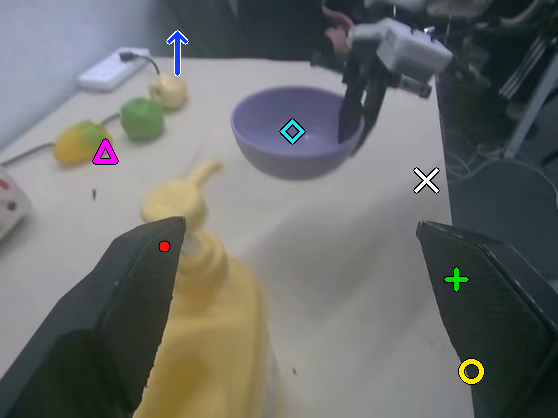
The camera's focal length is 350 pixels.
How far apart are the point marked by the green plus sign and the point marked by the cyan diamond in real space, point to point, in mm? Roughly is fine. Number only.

296

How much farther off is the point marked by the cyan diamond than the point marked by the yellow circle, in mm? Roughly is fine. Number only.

285

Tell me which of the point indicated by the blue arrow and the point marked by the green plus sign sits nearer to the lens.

point marked by the green plus sign

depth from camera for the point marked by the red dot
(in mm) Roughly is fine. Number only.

83

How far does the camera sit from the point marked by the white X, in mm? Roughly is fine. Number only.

468

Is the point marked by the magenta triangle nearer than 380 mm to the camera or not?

No.

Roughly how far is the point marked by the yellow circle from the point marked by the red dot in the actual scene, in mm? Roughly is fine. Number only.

75

